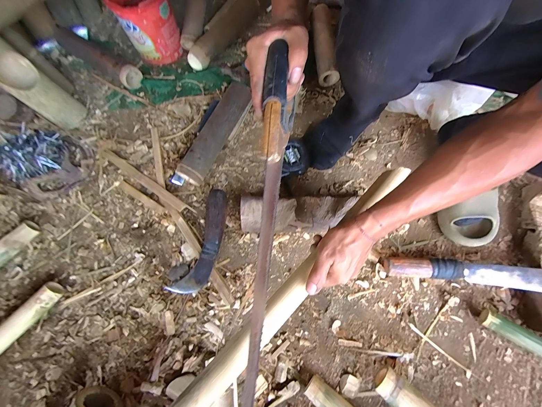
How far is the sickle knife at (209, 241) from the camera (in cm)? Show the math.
Opposite edges: (225, 193), (178, 293)
Real size across the view ~ 23.1 cm
Apparent size = sqrt((225 - 178)**2 + (293 - 193)**2) = 110 px
Focal length ~ 230 px
Distance from the camera = focal length * real size / apparent size = 230 * 23.1 / 110 = 48.3 cm
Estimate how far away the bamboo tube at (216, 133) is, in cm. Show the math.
Opposite edges: (246, 85), (180, 185)
Real size across the view ~ 28.5 cm
Apparent size = sqrt((246 - 180)**2 + (185 - 85)**2) = 120 px
Distance from the camera = focal length * real size / apparent size = 230 * 28.5 / 120 = 54.6 cm
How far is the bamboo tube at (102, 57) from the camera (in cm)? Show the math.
Opposite edges: (54, 30), (140, 84)
Real size across the view ~ 27.5 cm
Apparent size = sqrt((140 - 54)**2 + (84 - 30)**2) = 102 px
Distance from the camera = focal length * real size / apparent size = 230 * 27.5 / 102 = 62.0 cm
